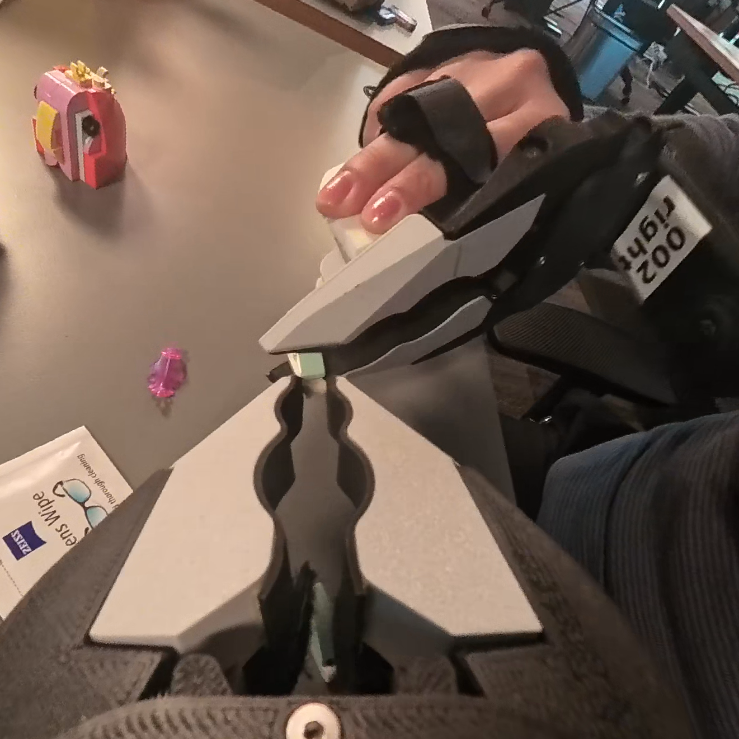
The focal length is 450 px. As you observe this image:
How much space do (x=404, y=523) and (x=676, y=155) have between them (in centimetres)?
18.8

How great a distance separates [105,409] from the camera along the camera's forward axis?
164 millimetres

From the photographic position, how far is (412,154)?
162mm

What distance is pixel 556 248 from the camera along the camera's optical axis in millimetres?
191

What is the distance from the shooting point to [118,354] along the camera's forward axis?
0.594 feet

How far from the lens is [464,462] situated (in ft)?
0.771

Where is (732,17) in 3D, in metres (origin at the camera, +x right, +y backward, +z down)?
(2.764, -4.285, -2.671)

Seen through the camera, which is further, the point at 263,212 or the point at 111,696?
the point at 263,212

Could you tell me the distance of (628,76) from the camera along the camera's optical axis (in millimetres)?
4364

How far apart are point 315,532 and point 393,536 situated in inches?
4.21

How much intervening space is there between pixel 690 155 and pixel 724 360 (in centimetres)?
8.0

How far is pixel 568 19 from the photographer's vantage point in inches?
192.69

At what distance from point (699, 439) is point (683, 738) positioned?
12.15 inches

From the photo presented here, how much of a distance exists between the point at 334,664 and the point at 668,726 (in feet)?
0.398

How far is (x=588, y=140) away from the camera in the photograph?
0.155 meters

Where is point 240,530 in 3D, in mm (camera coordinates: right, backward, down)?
(-23, -75, 29)

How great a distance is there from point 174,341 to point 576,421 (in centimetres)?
35.1

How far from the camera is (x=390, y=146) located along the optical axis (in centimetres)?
16.2

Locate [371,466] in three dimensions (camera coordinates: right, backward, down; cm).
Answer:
(0.0, -9.5, 2.1)
